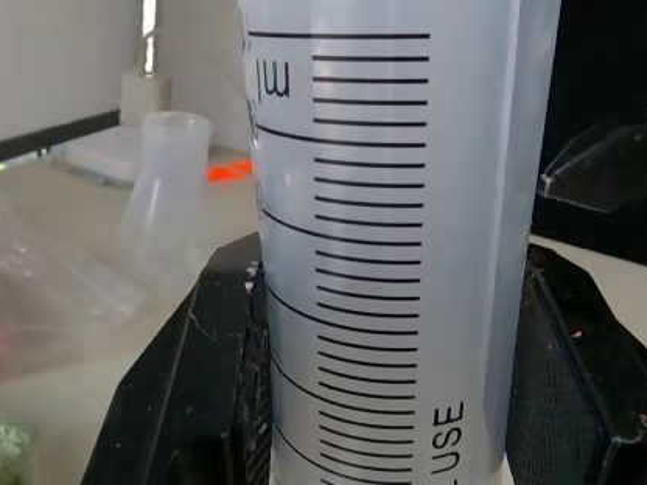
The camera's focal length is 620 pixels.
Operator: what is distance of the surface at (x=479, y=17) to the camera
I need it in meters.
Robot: That's 0.059 meters.
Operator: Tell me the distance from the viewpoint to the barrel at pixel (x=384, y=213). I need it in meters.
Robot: Somewhere near 0.065 meters.
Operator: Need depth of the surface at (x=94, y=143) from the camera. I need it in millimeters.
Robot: 646 millimeters, roughly.
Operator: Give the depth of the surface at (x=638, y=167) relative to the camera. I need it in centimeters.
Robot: Depth: 17.9 centimeters.
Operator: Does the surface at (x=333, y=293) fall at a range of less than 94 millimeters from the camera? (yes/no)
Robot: Yes.
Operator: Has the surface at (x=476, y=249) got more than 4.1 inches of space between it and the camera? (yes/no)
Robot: No.
